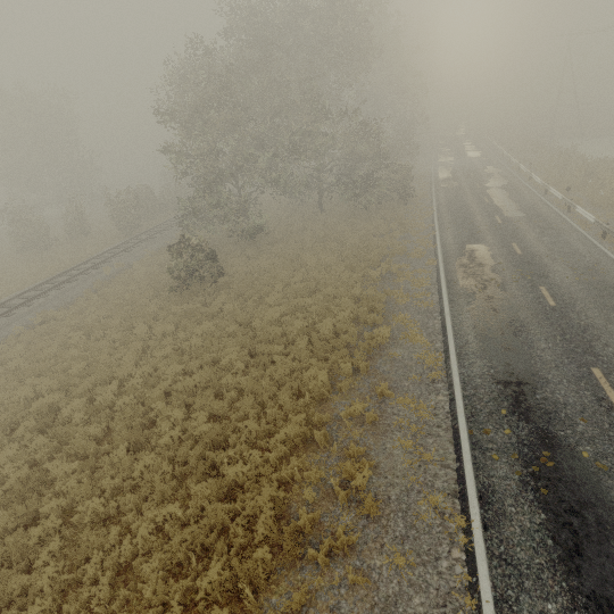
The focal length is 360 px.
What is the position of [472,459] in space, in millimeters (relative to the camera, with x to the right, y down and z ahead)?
(3743, 3434, 8125)

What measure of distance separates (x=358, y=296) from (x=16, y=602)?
1345cm

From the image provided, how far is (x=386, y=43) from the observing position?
31567 mm

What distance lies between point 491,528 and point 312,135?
21.7 metres

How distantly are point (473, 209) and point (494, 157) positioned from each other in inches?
908

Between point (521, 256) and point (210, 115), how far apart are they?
17.7 meters

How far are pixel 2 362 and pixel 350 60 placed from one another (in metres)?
25.5

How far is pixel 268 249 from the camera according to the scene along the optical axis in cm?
2420

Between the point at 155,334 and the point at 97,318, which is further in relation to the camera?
the point at 97,318

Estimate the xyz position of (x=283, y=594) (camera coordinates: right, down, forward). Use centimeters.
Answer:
(-40, 518, 674)

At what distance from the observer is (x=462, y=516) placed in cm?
721

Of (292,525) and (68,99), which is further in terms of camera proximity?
(68,99)

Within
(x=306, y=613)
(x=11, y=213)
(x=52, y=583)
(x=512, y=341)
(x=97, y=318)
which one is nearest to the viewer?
(x=306, y=613)

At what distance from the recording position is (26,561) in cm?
817

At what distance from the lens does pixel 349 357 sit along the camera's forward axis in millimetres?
12541

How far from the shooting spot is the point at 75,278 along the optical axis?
77.5 feet

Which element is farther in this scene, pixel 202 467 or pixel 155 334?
pixel 155 334

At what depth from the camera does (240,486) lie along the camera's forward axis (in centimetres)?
904

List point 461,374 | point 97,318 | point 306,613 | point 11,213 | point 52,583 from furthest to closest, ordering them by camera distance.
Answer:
point 11,213 > point 97,318 > point 461,374 > point 52,583 > point 306,613

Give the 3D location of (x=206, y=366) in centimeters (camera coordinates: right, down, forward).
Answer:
(-333, 198, 1239)

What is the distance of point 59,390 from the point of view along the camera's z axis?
13680 mm
